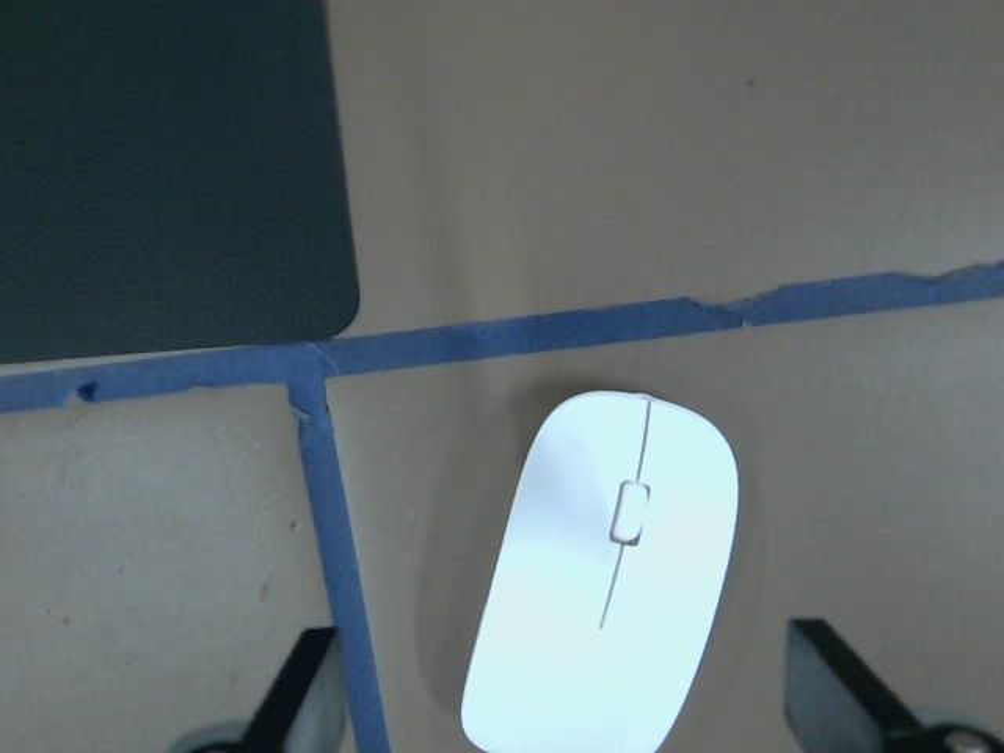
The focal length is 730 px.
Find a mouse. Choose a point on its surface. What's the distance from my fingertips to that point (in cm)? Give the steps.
Where the fingertips would meet: pixel (560, 644), depth ~ 16.0 cm
Mouse: pixel (612, 563), depth ~ 18.6 cm
Ahead = object depth - fingertip depth = 18.6 - 16.0 = 2.6 cm
Right of the fingertips ~ 1.5 cm
Down from the fingertips ~ -1.1 cm
Total distance = sqrt(ahead**2 + right**2 + down**2) = sqrt(2.6**2 + 1.5**2 + (-1.1)**2) = 3.2 cm
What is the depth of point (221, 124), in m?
0.18
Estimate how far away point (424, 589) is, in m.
0.21
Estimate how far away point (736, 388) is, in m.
0.19
